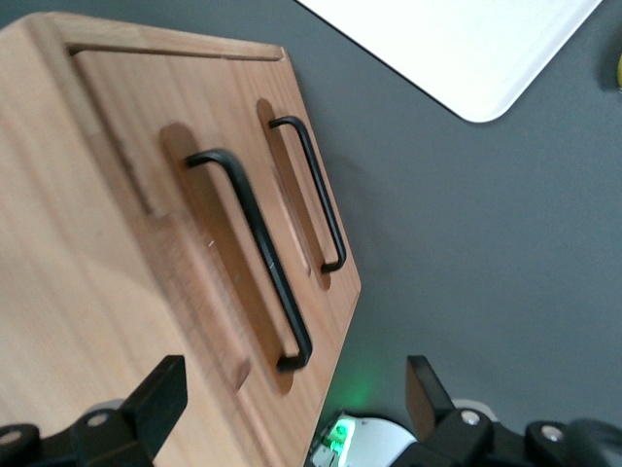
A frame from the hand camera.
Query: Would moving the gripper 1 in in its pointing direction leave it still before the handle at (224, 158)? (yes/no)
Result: Yes.
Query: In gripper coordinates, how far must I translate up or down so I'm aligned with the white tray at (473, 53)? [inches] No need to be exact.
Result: Up by 8 in.
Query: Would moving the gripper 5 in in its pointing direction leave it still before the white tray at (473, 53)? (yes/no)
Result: Yes.
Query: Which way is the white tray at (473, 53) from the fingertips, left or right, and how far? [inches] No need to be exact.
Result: Right by 7 in.
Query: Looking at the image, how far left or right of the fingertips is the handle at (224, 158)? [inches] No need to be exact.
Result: Left by 2 in.
